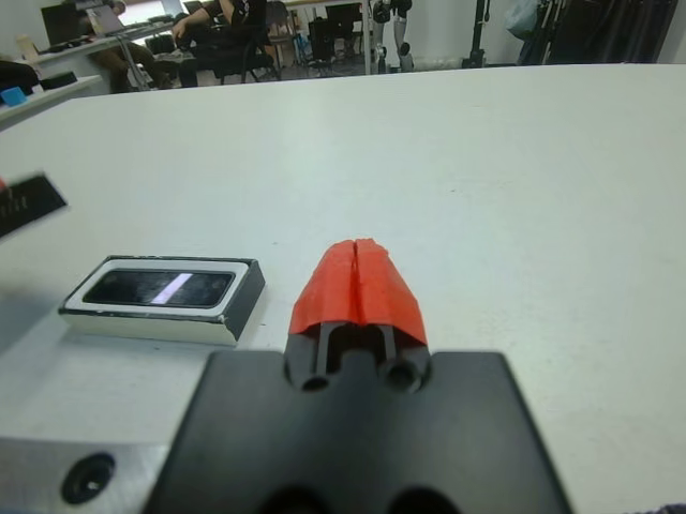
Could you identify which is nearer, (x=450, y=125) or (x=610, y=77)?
(x=450, y=125)

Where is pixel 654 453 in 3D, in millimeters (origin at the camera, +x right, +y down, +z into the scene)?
(110, 65, 114)

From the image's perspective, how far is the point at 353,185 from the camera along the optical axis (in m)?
0.286

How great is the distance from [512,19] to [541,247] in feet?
9.693

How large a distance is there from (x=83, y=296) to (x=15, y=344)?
57mm

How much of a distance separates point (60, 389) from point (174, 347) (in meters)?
0.057

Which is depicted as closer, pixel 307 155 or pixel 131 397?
pixel 131 397

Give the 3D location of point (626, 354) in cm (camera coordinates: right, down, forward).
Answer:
(12.3, 3.5, 14.3)

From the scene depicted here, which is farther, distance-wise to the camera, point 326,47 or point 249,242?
point 326,47

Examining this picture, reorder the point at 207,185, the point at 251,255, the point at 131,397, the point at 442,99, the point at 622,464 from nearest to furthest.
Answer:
the point at 622,464
the point at 131,397
the point at 251,255
the point at 207,185
the point at 442,99

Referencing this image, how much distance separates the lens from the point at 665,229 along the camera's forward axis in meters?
0.201

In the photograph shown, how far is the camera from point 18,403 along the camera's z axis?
15.6 cm

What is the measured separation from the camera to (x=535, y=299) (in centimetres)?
17.2

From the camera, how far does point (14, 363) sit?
0.176 metres

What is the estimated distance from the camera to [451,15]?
8.432ft

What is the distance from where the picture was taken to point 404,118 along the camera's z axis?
0.402m

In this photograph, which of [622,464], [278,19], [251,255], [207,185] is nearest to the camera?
[622,464]

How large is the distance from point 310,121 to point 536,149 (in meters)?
0.279

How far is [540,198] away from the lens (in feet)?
0.789

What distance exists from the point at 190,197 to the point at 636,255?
348 mm

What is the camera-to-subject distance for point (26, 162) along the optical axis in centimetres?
44.5

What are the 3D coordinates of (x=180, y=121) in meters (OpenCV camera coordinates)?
(-0.268, -0.242, 0.495)

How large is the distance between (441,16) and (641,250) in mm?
3253
